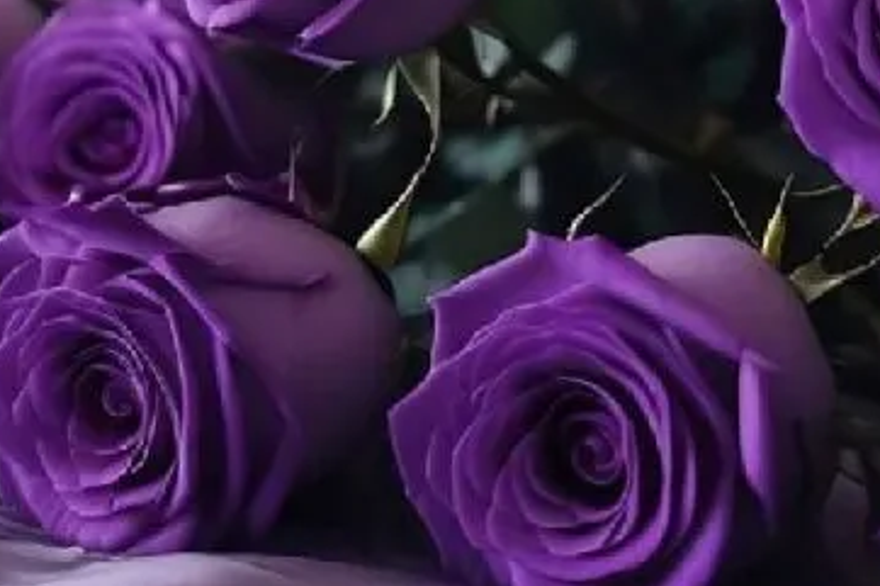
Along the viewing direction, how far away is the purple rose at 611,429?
Approx. 69.4 cm
